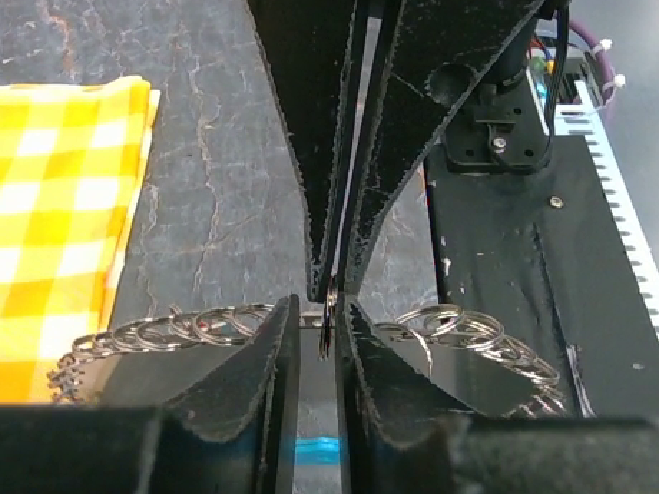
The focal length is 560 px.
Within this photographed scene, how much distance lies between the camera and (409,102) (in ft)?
0.333

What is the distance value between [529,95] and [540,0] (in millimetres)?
358

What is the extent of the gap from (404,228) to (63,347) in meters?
0.208

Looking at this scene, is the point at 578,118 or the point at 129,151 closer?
the point at 129,151

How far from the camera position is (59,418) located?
0.033 metres

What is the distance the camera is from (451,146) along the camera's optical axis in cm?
37.9

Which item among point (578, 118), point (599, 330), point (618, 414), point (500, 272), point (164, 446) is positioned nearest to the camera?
point (164, 446)

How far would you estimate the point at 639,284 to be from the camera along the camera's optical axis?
33.1cm

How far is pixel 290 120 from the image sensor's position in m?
0.109

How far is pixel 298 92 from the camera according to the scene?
103 millimetres

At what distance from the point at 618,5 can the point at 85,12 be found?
0.461 metres

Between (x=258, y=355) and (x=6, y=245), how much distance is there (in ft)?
0.975

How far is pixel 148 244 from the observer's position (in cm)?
34.5

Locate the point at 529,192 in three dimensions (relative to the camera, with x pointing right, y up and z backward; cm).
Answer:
(13.0, 3.6, -36.6)

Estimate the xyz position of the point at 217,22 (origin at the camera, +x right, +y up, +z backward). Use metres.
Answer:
(-0.095, 0.189, -0.468)

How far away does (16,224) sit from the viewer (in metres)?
0.345

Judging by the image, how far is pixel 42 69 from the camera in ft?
1.420

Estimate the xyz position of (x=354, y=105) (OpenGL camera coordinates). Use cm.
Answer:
(0.5, 2.7, -10.8)

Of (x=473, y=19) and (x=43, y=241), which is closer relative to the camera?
(x=473, y=19)

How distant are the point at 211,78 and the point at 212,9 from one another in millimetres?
89

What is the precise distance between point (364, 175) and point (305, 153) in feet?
0.043

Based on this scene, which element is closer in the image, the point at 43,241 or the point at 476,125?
the point at 43,241

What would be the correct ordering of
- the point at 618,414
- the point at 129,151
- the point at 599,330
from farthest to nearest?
the point at 129,151
the point at 599,330
the point at 618,414
